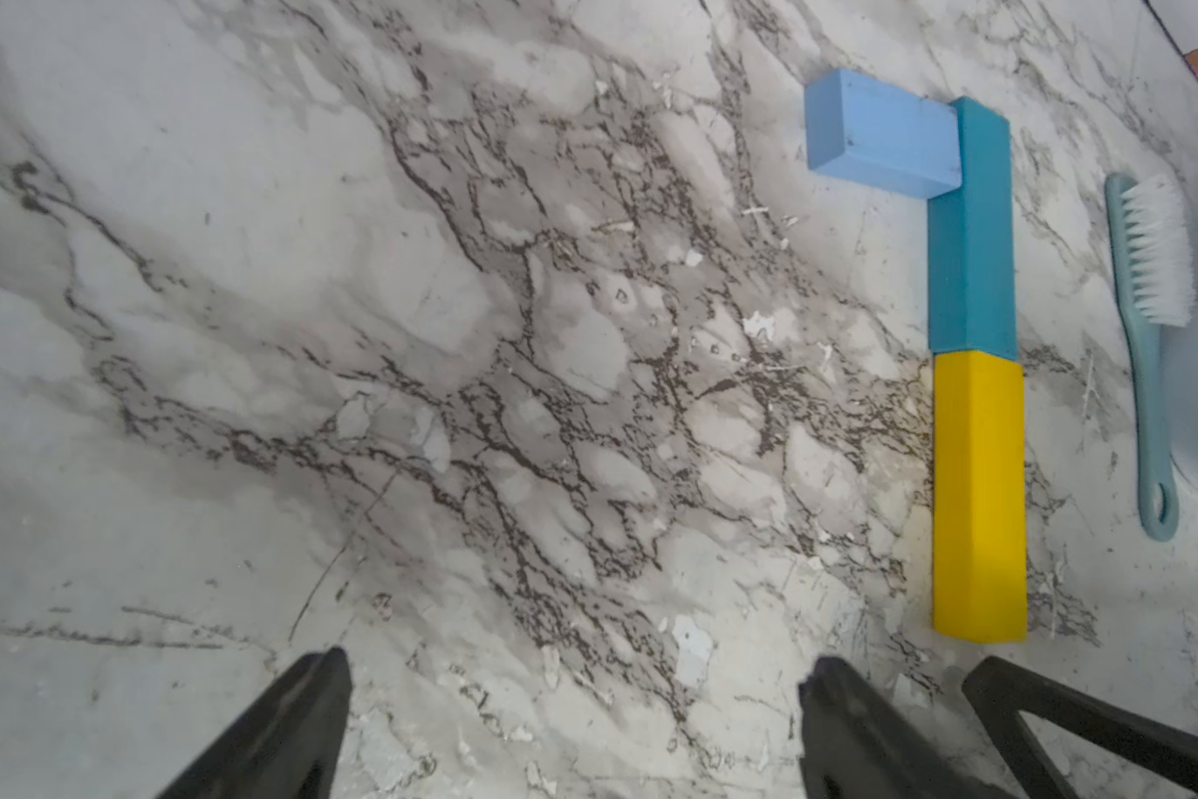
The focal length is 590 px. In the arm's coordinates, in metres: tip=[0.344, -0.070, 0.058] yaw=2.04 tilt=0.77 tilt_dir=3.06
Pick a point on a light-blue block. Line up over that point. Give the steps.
Light-blue block: pixel (880, 134)
Spot straight below the gripper: (476, 610)
Gap right in the image ~ 0.129 m
Gap up in the image ~ 0.130 m
Image right, in the arm's axes = (cos(yaw), sin(yaw)) = (cos(2.04), sin(2.04)) = (-0.452, 0.892)
Image up, in the arm's axes = (-sin(yaw), cos(yaw)) = (-0.892, -0.452)
Move = gap right * image right + gap up * image up = 0.129 * (-0.452, 0.892) + 0.130 * (-0.892, -0.452) = (-0.174, 0.056) m
Target = tip + move = (0.344, -0.070) + (-0.174, 0.056) = (0.170, -0.014) m
Distance to move = sqrt((-0.174)**2 + 0.056**2) = 0.183 m
Lined up before the move (within 0.02 m)? 0.183 >= 0.02, so no
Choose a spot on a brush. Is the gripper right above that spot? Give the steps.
Brush: pixel (1149, 320)
Spot straight below the gripper: (476, 610)
Gap right in the image ~ 0.325 m
Gap up in the image ~ 0.090 m
Image right, in the arm's axes = (cos(yaw), sin(yaw)) = (cos(2.04), sin(2.04)) = (-0.452, 0.892)
Image up, in the arm's axes = (-sin(yaw), cos(yaw)) = (-0.892, -0.452)
Move = gap right * image right + gap up * image up = 0.325 * (-0.452, 0.892) + 0.090 * (-0.892, -0.452) = (-0.227, 0.249) m
Target = tip + move = (0.344, -0.070) + (-0.227, 0.249) = (0.117, 0.179) m
Distance to move = sqrt((-0.227)**2 + 0.249**2) = 0.337 m
Lined up (within 0.02 m)? 0.337 >= 0.02, so no
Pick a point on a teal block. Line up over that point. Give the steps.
Teal block: pixel (972, 228)
Spot straight below the gripper: (476, 610)
Gap right in the image ~ 0.175 m
Gap up in the image ~ 0.106 m
Image right, in the arm's axes = (cos(yaw), sin(yaw)) = (cos(2.04), sin(2.04)) = (-0.452, 0.892)
Image up, in the arm's axes = (-sin(yaw), cos(yaw)) = (-0.892, -0.452)
Move = gap right * image right + gap up * image up = 0.175 * (-0.452, 0.892) + 0.106 * (-0.892, -0.452) = (-0.174, 0.108) m
Target = tip + move = (0.344, -0.070) + (-0.174, 0.108) = (0.170, 0.038) m
Distance to move = sqrt((-0.174)**2 + 0.108**2) = 0.205 m
Lined up before the move (within 0.02 m)? 0.205 >= 0.02, so no
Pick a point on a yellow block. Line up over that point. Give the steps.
Yellow block: pixel (979, 492)
Spot straight below the gripper: (476, 610)
Gap right in the image ~ 0.167 m
Gap up in the image ~ 0.021 m
Image right, in the arm's axes = (cos(yaw), sin(yaw)) = (cos(2.04), sin(2.04)) = (-0.452, 0.892)
Image up, in the arm's axes = (-sin(yaw), cos(yaw)) = (-0.892, -0.452)
Move = gap right * image right + gap up * image up = 0.167 * (-0.452, 0.892) + 0.021 * (-0.892, -0.452) = (-0.094, 0.139) m
Target = tip + move = (0.344, -0.070) + (-0.094, 0.139) = (0.250, 0.069) m
Distance to move = sqrt((-0.094)**2 + 0.139**2) = 0.168 m
Lined up before the move (within 0.02 m)? 0.168 >= 0.02, so no
